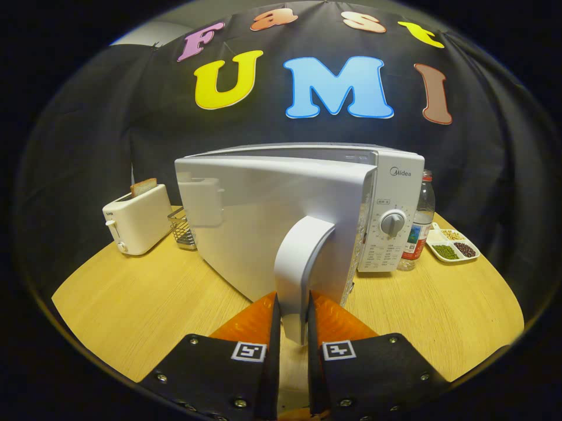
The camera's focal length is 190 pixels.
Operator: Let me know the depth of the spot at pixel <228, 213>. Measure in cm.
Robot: The depth is 19.0 cm.
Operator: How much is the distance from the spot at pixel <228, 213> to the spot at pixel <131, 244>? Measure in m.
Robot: That's roughly 0.405 m.
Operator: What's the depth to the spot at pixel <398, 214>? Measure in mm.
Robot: Estimated at 235 mm.
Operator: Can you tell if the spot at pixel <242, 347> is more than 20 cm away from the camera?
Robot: Nope
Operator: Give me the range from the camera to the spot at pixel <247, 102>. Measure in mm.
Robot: Somewhere near 578 mm.
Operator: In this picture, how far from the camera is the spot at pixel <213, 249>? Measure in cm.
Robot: That's 27.6 cm.
